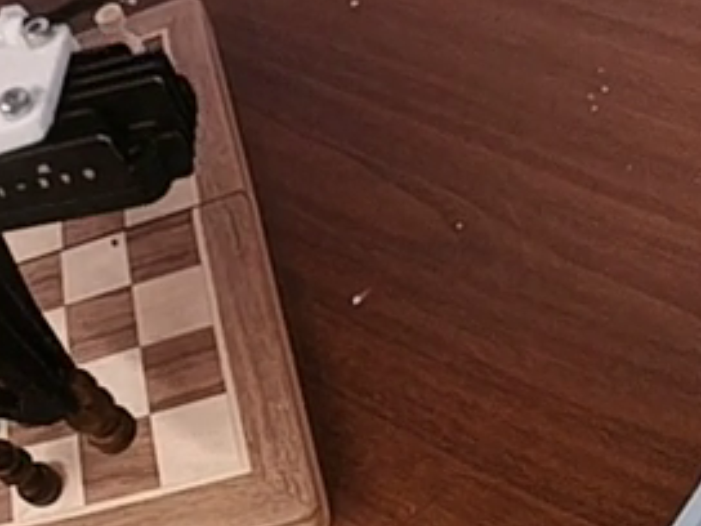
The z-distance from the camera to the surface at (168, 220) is 0.366 meters.
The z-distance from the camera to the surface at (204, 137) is 0.388 meters.
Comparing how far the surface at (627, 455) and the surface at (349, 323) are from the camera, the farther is the surface at (349, 323).
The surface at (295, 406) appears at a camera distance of 0.313 meters.
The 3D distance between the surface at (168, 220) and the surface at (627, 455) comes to 0.209 meters.
